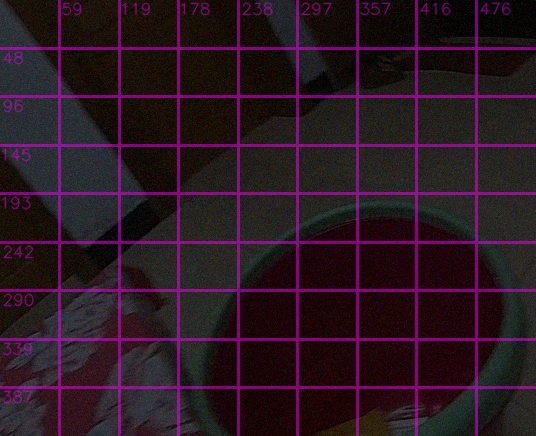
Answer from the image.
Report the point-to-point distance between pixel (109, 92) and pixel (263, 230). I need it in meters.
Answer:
1.04 metres
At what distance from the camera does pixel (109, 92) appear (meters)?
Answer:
2.00 metres
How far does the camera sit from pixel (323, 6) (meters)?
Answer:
2.25 metres
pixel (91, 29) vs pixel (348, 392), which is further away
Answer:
pixel (91, 29)
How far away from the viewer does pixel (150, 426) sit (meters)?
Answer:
0.28 metres
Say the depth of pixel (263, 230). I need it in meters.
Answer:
1.57 metres
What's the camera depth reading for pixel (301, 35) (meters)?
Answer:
2.26 metres
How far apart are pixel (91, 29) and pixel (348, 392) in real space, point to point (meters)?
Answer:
2.00 metres
